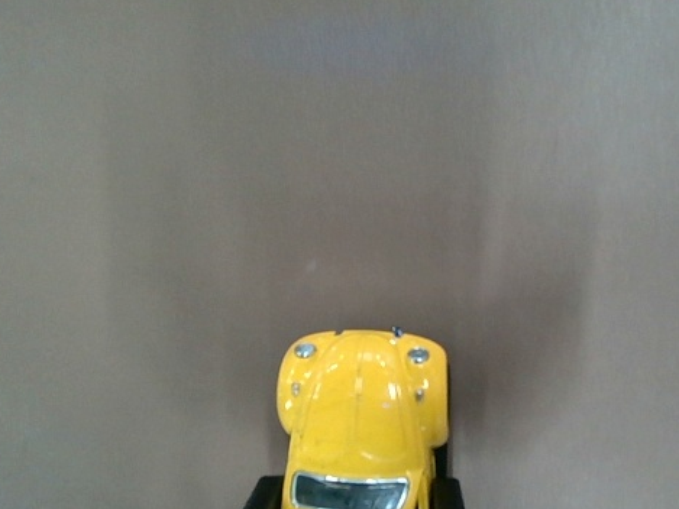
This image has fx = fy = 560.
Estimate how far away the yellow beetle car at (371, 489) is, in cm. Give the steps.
Actual size ≈ 3.5 cm
Edge pixels: (284, 489), (429, 489)
Size in pixels = 429 - 284 = 145 px
Depth = focal length × actual size / size in pixels = 560 × 3.5 / 145 = 13.5 cm
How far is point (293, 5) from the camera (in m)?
0.152
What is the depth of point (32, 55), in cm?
16.5
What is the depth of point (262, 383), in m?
0.167
